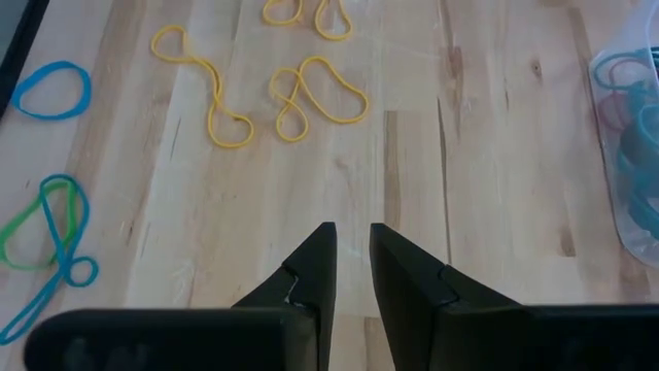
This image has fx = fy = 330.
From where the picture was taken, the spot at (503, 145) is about 25.5 cm away.
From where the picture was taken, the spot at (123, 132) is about 27.0 cm away.
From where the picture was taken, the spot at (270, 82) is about 28.1 cm away.
